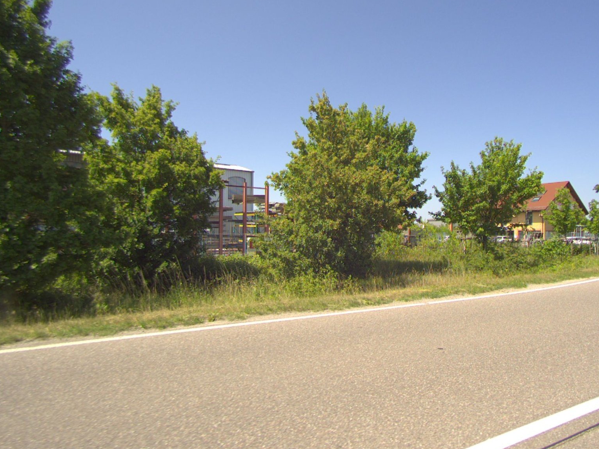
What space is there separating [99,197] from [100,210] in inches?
58.1

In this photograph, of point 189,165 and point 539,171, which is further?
point 539,171

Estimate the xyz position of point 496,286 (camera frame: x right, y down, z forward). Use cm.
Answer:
(503, 151, 958)

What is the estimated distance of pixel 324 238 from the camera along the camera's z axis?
39.5 ft

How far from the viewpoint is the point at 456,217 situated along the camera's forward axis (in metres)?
20.0

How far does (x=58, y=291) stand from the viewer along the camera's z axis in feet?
25.1

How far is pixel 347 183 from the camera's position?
36.8 ft

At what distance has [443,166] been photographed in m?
18.8

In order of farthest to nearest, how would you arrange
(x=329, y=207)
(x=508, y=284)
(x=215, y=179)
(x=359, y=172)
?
1. (x=215, y=179)
2. (x=329, y=207)
3. (x=359, y=172)
4. (x=508, y=284)

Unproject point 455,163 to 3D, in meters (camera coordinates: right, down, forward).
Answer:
(8.32, -3.13, 20.08)

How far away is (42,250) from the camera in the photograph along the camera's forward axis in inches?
277

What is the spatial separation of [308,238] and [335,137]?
375 centimetres

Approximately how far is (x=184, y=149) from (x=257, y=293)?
6.55 metres

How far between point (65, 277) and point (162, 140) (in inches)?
304

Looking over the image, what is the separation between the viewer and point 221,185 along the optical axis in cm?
1592

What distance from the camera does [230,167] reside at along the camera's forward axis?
42.5 m

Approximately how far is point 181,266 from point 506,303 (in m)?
11.0

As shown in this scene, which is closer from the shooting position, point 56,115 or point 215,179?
point 56,115

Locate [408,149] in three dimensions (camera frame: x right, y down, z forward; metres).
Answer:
(5.15, -3.39, 17.91)

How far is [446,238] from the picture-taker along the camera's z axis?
32431 millimetres

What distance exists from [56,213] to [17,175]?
2.69ft

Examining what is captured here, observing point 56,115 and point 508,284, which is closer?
point 56,115

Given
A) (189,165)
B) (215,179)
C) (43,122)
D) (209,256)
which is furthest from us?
(209,256)
